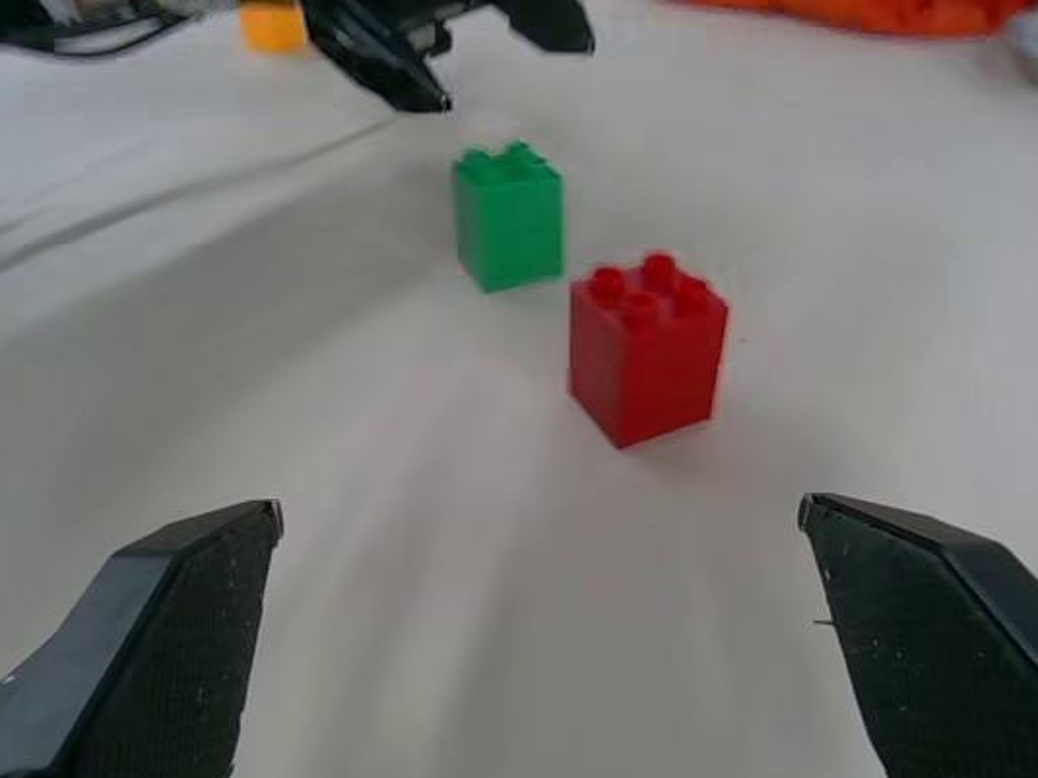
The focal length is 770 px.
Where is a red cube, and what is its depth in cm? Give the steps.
Location: (650, 321)
Edges: (646, 440), (651, 255)
Apparent size = √((651 − 646)² + (440 − 255)²) = 185 px
Actual size ≈ 4.9 cm
Distance = focal length × actual size ÷ apparent size = 770 × 4.9 ÷ 185 = 20.4 cm
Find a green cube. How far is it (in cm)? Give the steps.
Location: (509, 194)
Edges: (505, 151), (515, 286)
Apparent size = √((515 − 505)² + (286 − 151)²) = 135 px
Actual size ≈ 4.6 cm
Distance = focal length × actual size ÷ apparent size = 770 × 4.6 ÷ 135 = 26.2 cm
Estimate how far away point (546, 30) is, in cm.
32.5
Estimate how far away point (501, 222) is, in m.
0.258
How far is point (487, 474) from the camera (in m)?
0.203
